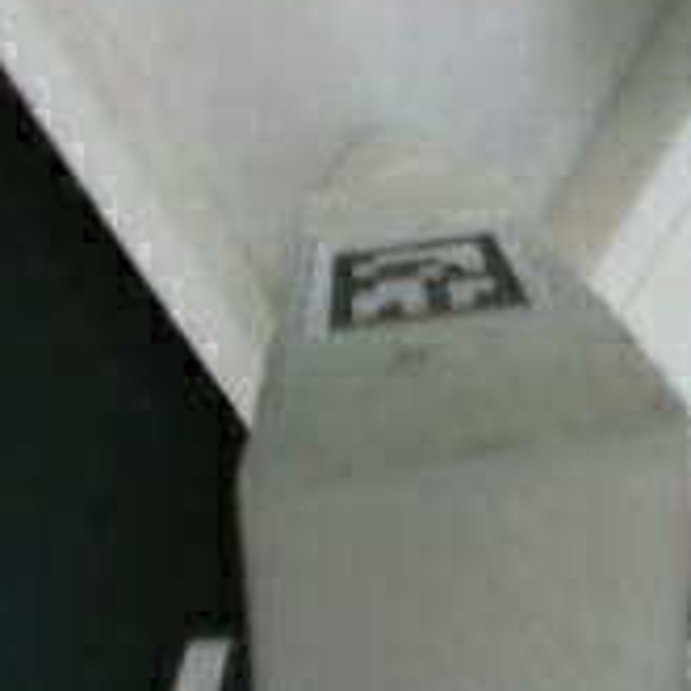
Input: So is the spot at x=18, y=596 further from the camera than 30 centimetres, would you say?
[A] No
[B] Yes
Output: [A]
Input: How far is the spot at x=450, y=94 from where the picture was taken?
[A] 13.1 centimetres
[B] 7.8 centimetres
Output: [A]
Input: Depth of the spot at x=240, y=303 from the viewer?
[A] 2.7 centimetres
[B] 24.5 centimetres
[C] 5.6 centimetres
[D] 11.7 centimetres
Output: [D]
